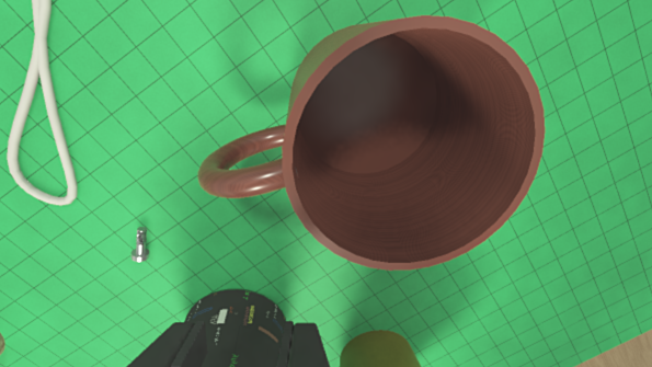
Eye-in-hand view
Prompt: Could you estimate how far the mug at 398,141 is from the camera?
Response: roughly 7.4in

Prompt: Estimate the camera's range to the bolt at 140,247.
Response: roughly 7.9in

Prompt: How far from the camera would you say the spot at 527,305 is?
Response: roughly 9.8in

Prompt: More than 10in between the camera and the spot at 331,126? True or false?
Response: false

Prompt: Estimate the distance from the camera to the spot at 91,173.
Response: roughly 7.4in

